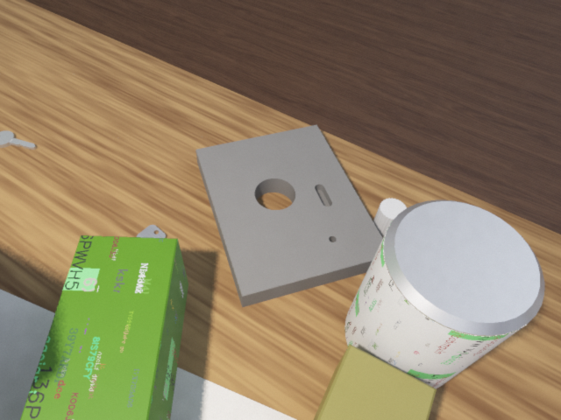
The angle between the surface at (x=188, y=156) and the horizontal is 0 deg.
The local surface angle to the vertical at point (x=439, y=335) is 0 deg.
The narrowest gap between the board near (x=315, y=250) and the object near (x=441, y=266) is 15 millimetres.
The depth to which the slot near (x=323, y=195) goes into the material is 7 millimetres.
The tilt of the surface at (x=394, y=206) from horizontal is 0 deg.
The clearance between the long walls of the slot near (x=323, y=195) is 8 millimetres.
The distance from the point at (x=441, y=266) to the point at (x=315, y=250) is 119 millimetres.
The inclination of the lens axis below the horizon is 53 deg.
